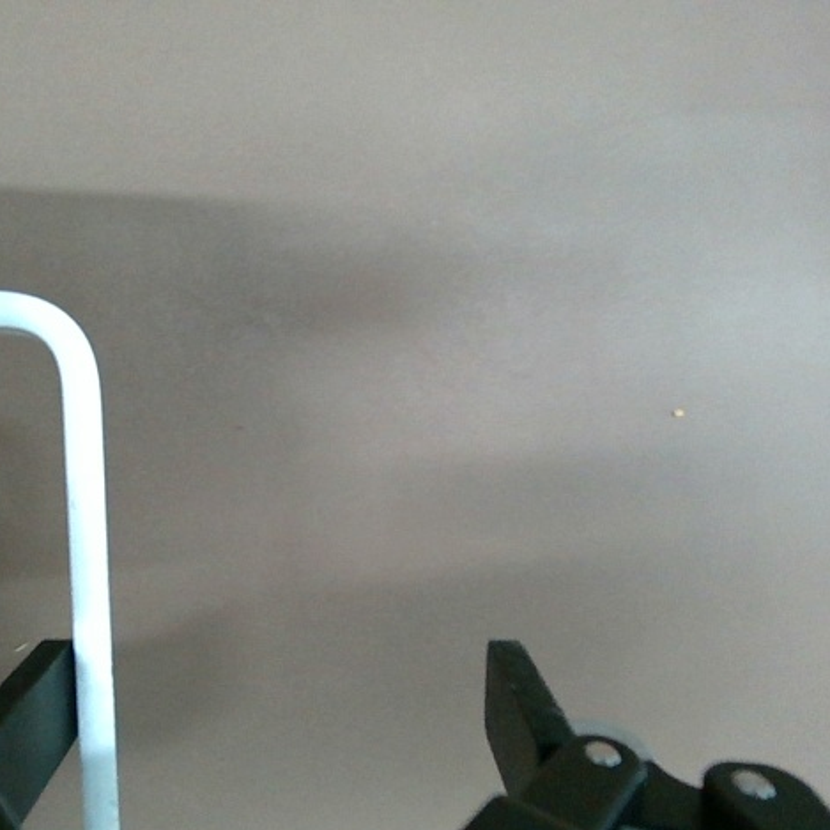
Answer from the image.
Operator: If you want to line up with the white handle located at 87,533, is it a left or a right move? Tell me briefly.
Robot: Left, as far as I can tell.
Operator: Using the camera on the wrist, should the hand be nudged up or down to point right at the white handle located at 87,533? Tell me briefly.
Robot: Move the hand up.
